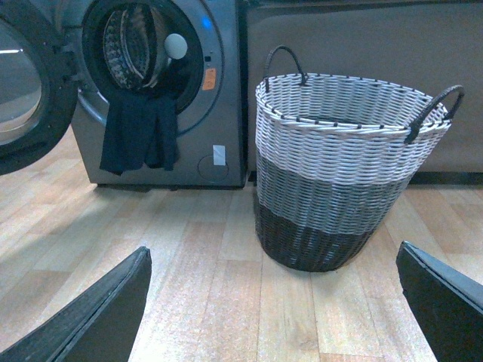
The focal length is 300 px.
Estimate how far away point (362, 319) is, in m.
0.68
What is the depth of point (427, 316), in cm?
8.7
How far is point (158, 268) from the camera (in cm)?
84.0
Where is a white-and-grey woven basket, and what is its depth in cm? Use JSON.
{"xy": [339, 167], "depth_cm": 61.3}
